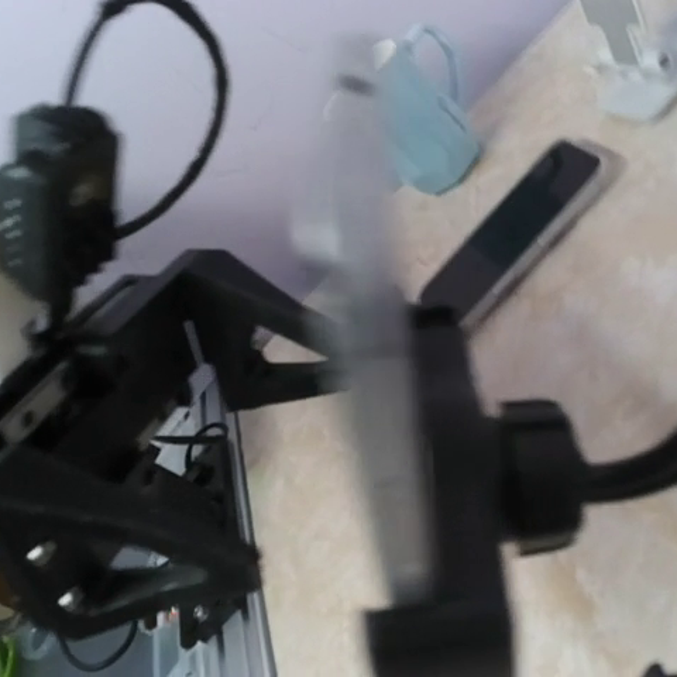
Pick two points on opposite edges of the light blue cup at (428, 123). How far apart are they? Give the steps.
Physical size ≈ 12.5 cm
Endpoints: (405, 35), (446, 189)
Apparent size = sqrt((446 - 405)^2 + (189 - 35)^2) = 159 px
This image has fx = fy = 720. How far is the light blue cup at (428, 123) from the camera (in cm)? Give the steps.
Distance = focal length * physical size / apparent size = 720 * 12.5 / 159 = 56.6 cm
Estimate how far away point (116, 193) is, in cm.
20.7
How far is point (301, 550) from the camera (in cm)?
44.9
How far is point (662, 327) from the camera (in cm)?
33.2
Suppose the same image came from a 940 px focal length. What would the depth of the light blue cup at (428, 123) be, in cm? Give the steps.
Distance = focal length * physical size / apparent size = 940 * 12.5 / 159 = 73.9 cm
